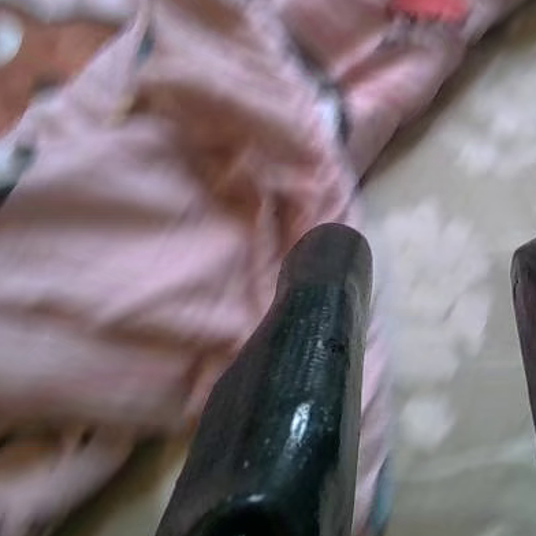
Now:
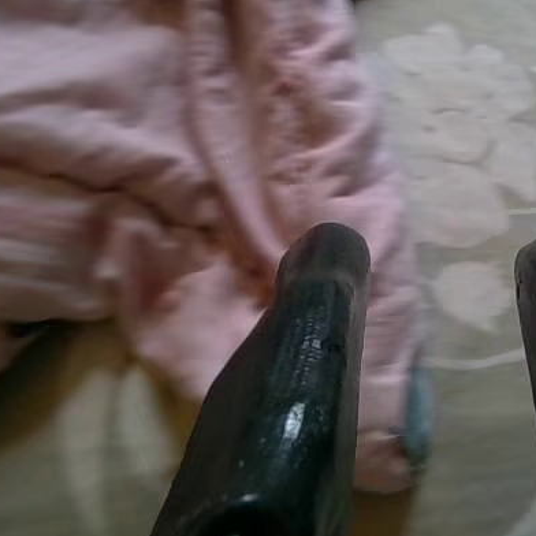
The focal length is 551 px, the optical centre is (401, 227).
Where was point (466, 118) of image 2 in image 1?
[437, 285]
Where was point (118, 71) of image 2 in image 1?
[208, 271]
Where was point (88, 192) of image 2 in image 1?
[186, 355]
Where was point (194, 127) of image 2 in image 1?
[253, 310]
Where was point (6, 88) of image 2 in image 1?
[145, 291]
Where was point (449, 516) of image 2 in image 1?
out of view
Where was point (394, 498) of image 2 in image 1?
out of view
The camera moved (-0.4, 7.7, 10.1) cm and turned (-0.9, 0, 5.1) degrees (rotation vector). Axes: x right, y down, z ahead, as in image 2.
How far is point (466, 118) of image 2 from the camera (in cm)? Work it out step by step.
Same point in image 1: (437, 285)
Lens distortion: small
Without the rotation = (437, 285) rotated by (0.9, 0, -5.1) degrees = (442, 273)
Disparity in y = 273 - 118 = 155 px
Pixels from centre = 273 - 227 = 46 px
Depth = (focal length * move down - pixels from centre * move ahead) / disparity = (551 * 7.7 - 46 * 10.1) / 155 = (4242.7 - 464.6) / 155 = 3778.1 / 155 = 24.4 cm
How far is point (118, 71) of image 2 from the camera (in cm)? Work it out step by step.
Same point in image 1: (208, 271)
Lens distortion: small
Without the rotation = (208, 271) rotated by (0.9, 0, -5.1) degrees = (213, 279)
Disparity in y = 279 - 71 = 208 px
Pixels from centre = 279 - 227 = 52 px
Depth = (focal length * move down - pixels from centre * move ahead) / disparity = (551 * 7.7 - 52 * 10.1) / 208 = (4242.7 - 525.2) / 208 = 3717.5 / 208 = 17.9 cm
